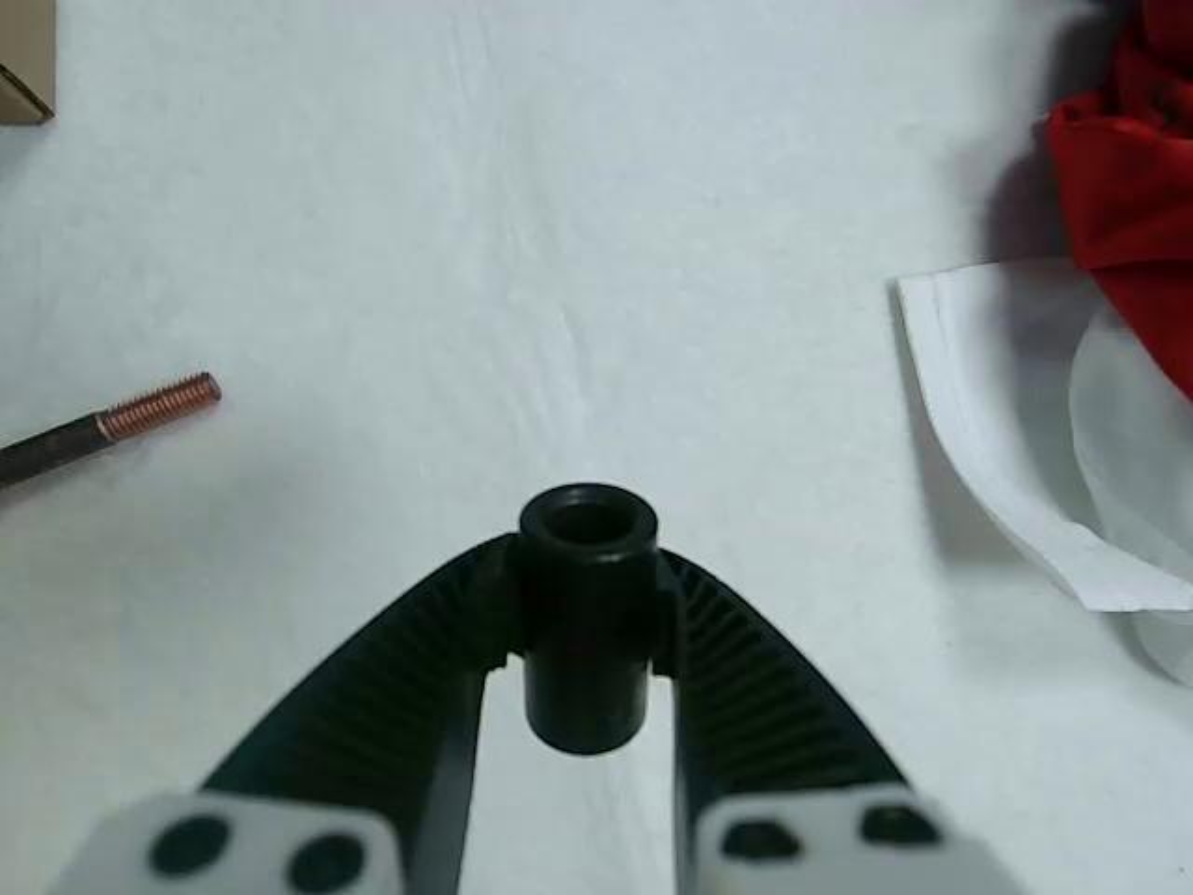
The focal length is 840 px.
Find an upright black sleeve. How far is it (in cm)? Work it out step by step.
Location: (589, 653)
Opposite edges: (597, 483), (601, 752)
Apparent size = sqrt((601 - 597)**2 + (752 - 483)**2) = 269 px
True size ~ 4.4 cm
Distance from the camera = focal length * true size / apparent size = 840 * 4.4 / 269 = 13.7 cm
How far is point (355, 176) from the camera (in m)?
0.24
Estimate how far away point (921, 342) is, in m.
0.25
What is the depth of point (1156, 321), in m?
0.21
